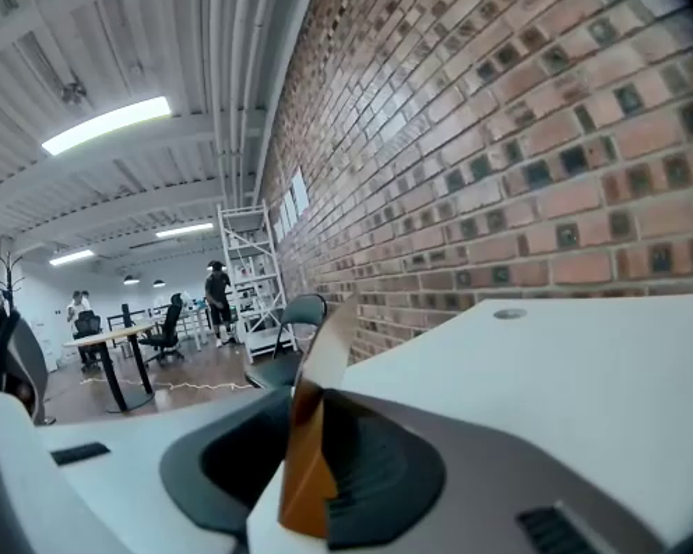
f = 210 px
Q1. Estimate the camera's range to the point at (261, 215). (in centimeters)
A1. About 281.2 centimeters.

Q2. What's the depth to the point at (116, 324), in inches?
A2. About 131.3 inches.

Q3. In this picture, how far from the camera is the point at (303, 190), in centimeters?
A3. About 133.2 centimeters.

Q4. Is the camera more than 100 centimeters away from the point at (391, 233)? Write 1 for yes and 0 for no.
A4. 0

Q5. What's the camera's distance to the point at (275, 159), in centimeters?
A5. About 179.1 centimeters.

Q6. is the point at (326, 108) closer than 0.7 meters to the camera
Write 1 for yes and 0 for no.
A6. 0

